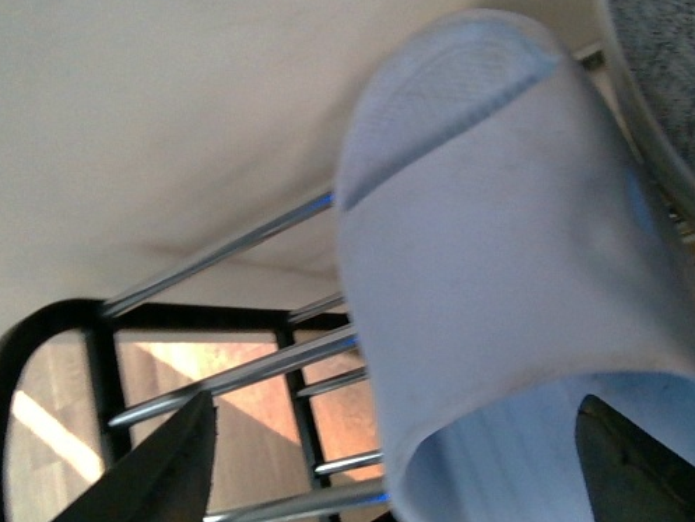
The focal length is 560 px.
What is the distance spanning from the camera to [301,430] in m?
0.442

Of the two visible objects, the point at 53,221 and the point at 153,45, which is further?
the point at 53,221

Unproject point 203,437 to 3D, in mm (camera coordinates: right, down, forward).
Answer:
(-24, 29, 90)

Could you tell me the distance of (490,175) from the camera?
0.460 feet

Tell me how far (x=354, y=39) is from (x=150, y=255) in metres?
0.207

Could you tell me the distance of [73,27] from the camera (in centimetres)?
17.0

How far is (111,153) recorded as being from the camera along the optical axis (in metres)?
0.236

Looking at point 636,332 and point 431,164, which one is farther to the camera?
point 431,164

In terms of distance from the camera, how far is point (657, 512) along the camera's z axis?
0.249ft

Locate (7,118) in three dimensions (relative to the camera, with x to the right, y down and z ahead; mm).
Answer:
(-121, -51, 199)

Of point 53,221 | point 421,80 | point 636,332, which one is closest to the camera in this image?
point 636,332

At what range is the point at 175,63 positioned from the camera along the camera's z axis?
0.195 metres

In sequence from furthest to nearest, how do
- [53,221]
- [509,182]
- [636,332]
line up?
[53,221]
[509,182]
[636,332]

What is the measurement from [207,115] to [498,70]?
12.2cm

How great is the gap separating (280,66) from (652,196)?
0.450 ft

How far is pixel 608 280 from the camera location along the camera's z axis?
0.118 meters

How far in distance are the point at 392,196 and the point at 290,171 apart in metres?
0.146

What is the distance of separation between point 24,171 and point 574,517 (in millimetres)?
239

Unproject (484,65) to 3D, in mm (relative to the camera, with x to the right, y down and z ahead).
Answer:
(40, -56, 163)

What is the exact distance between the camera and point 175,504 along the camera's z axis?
0.079m

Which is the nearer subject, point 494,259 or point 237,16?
point 494,259

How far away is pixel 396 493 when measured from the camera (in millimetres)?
141
